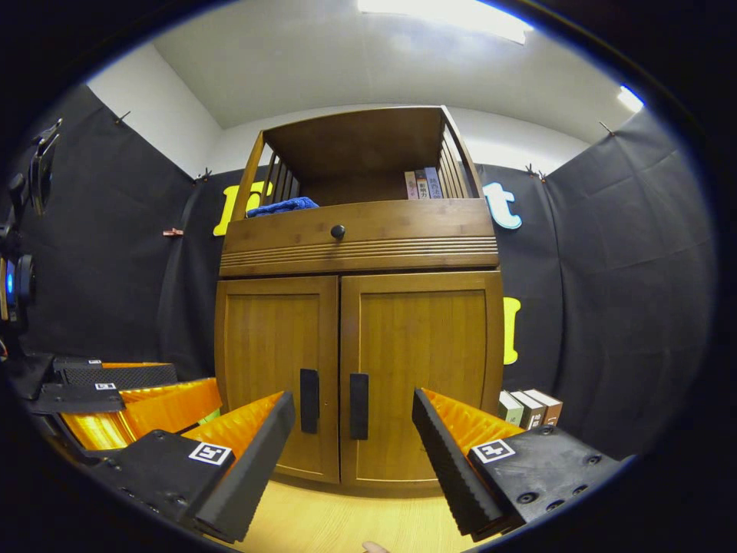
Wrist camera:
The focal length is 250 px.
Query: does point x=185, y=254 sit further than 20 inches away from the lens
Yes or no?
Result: yes
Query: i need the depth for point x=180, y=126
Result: ~111.4 centimetres
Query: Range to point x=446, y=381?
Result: ~36.8 centimetres
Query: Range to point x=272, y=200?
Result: ~73.0 centimetres
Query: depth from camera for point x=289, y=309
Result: ~44.2 centimetres
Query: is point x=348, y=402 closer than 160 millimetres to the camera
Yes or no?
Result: no
